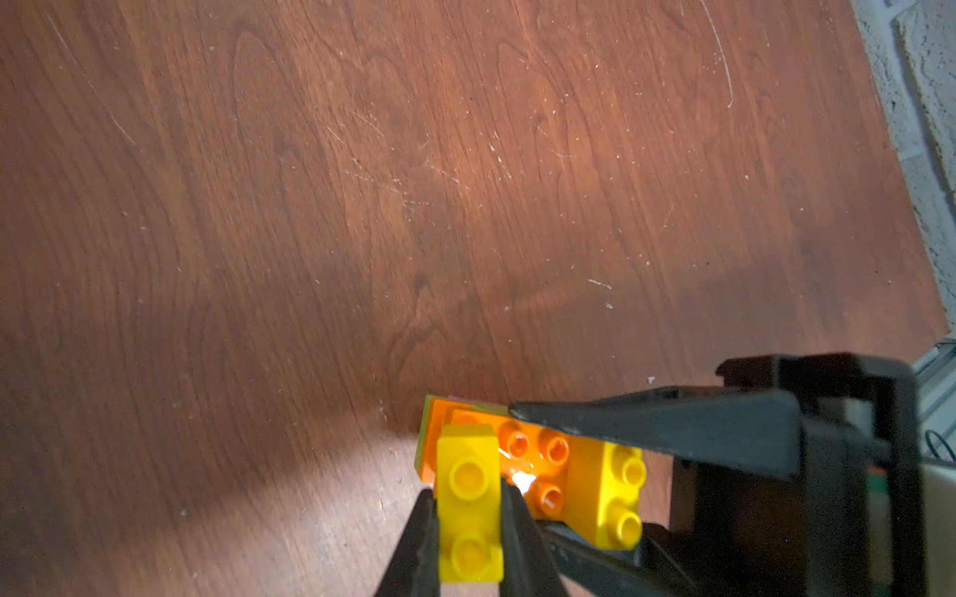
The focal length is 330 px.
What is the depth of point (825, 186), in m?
0.32
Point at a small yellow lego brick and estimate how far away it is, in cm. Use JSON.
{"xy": [466, 467], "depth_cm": 7.8}
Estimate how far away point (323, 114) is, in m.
0.18
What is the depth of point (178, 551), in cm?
13.9
